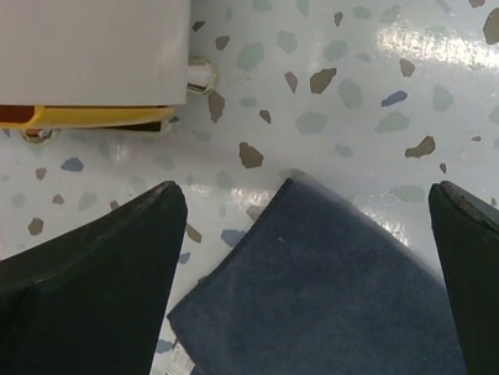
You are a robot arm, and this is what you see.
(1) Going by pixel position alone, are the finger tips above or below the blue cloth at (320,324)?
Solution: Above.
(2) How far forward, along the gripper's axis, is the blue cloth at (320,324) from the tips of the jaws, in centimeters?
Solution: 2.1 cm forward.
